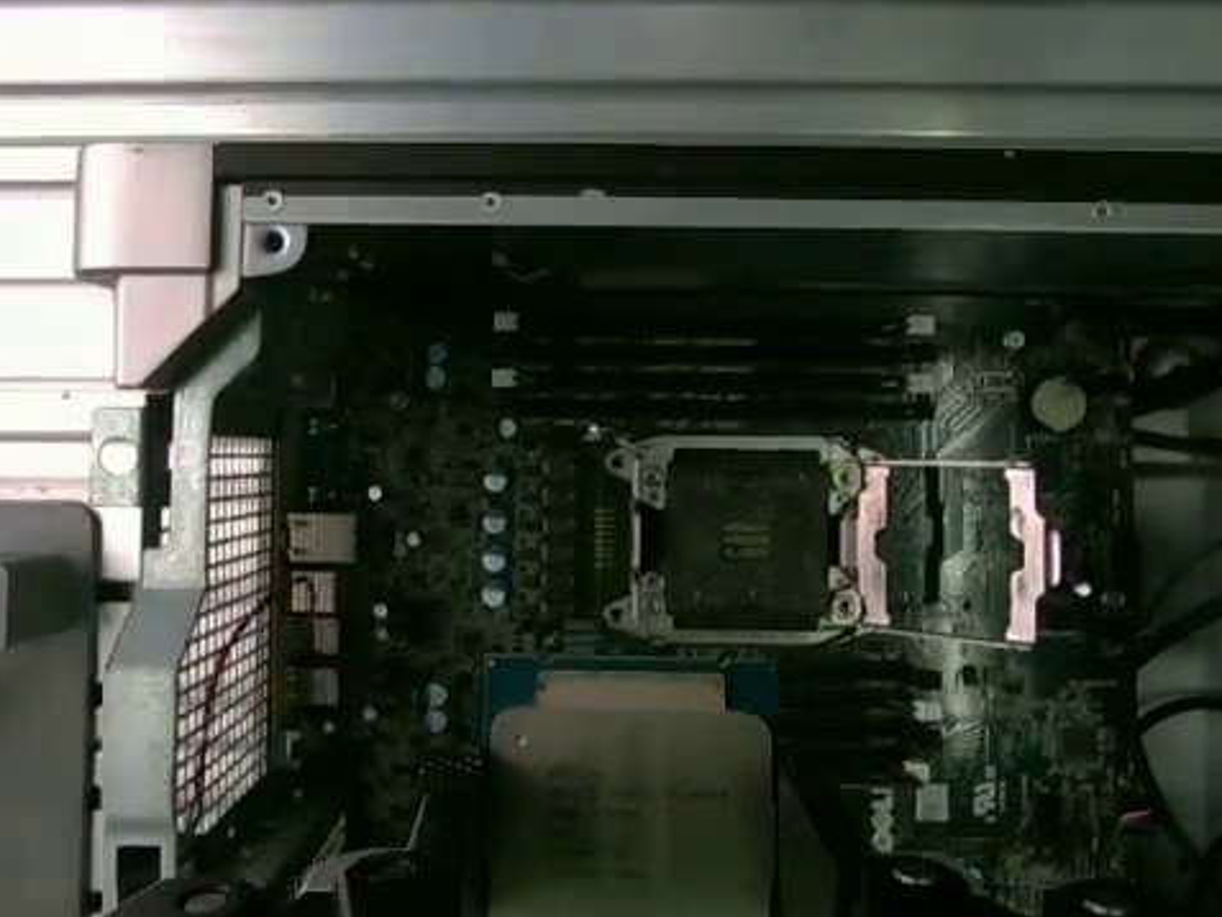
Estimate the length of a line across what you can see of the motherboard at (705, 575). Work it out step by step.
Actual size ≈ 30.1 cm
Edge pixels: (291, 536), (1130, 616)
Apparent size = sqrt((1130 - 291)^2 + (616 - 536)^2) = 843 px
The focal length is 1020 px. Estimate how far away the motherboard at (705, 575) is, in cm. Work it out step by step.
Depth = focal length * actual size / apparent size = 1020 * 30.1 / 843 = 36.4 cm
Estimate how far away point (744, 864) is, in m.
0.150
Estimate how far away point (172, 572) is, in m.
0.240
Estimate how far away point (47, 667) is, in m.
0.390
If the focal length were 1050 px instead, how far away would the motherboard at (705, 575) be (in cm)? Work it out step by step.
Depth = focal length * actual size / apparent size = 1050 * 30.1 / 843 = 37.5 cm
